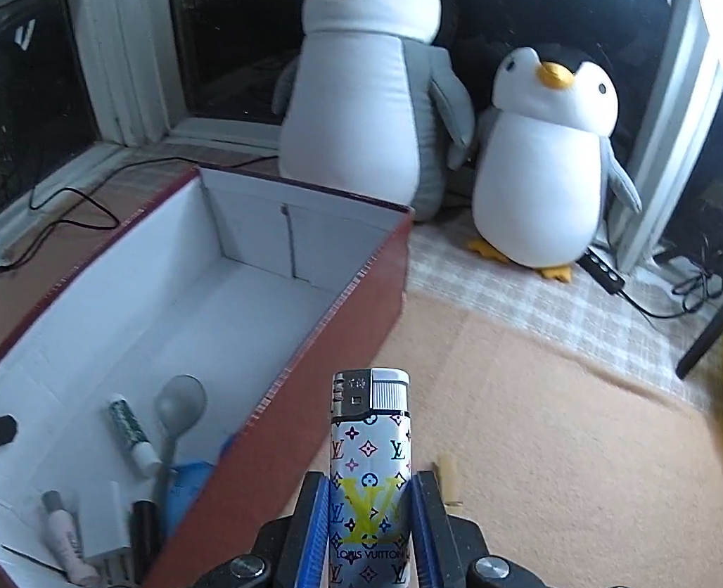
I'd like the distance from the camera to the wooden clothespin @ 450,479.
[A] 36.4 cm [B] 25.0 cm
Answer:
B
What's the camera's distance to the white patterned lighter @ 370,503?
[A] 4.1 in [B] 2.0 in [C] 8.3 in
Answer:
A
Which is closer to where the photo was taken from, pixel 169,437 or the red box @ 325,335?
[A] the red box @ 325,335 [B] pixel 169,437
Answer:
A
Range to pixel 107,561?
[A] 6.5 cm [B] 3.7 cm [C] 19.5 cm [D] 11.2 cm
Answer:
C
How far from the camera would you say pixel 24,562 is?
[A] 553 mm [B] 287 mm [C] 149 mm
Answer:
C
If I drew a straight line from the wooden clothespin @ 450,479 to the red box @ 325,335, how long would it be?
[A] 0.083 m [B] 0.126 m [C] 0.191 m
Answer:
B
